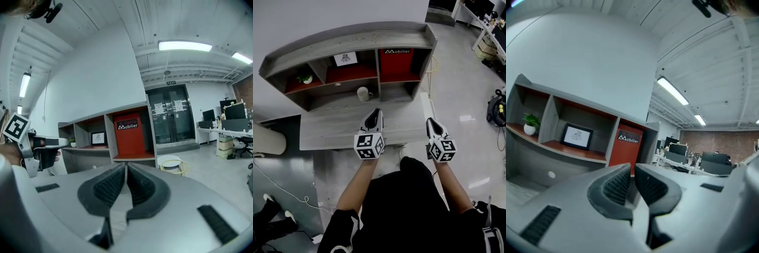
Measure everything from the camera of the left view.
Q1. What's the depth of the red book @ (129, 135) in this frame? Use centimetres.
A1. About 46.4 centimetres

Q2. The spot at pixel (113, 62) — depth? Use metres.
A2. About 0.571 metres

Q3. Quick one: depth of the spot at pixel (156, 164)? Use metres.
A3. About 0.348 metres

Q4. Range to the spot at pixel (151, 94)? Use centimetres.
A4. About 292.6 centimetres

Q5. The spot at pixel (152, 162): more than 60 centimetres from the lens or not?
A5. No

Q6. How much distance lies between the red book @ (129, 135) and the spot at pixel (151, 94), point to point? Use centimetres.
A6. About 302.2 centimetres

